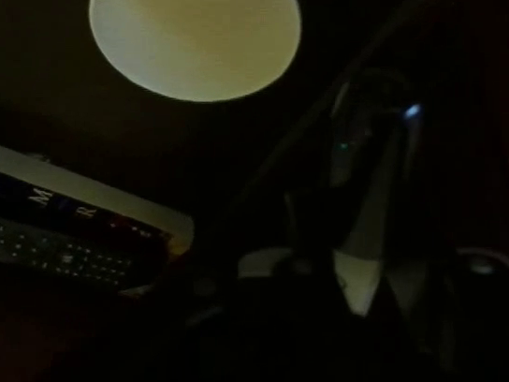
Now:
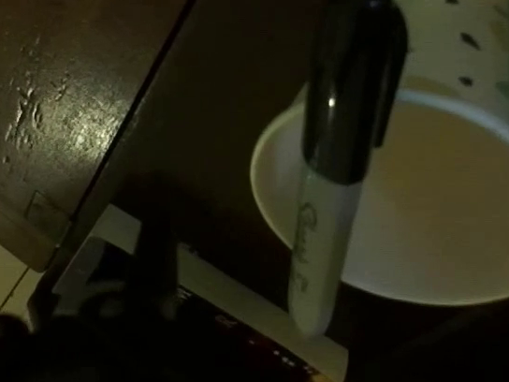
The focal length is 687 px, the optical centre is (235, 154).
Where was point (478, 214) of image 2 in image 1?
[246, 23]
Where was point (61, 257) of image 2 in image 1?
out of view
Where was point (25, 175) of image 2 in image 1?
out of view
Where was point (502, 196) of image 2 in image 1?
[256, 2]
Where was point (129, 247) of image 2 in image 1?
out of view
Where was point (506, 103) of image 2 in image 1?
out of view
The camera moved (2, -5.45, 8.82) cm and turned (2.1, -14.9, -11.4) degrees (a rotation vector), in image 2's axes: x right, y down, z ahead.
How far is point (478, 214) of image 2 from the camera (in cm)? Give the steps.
In image 1: (246, 23)
Lens distortion: small
Corrected for the turn = (246, 23) rotated by (-2.1, 14.9, 11.4) degrees = (452, 67)
Parallax in y = 67 - 214 = -147 px
Pixels from centre = 67 - 154 = -87 px
Depth = (focal length * move down - pixels from centre * move ahead) / parallax = (687 * (-5.45) - (-87) * 8.82) / (-147) = (-3744.15 - (-767.34)) / (-147) = -2976.81 / (-147) = 20.3 cm
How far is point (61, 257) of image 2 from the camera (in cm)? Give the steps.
In image 1: out of view, so can't triangulate
Depth: about 50.9 cm
